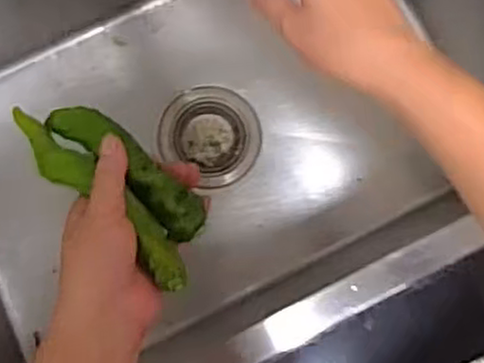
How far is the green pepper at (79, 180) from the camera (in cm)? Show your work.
Edge pixels: (12, 112), (186, 280)
Physical size ≈ 16.2 cm
Size in pixels = √((186 - 12)² + (280 - 112)²) = 242 px
Focal length ≈ 720 px
Depth = focal length × physical size / size in pixels = 720 × 16.2 / 242 = 48.2 cm
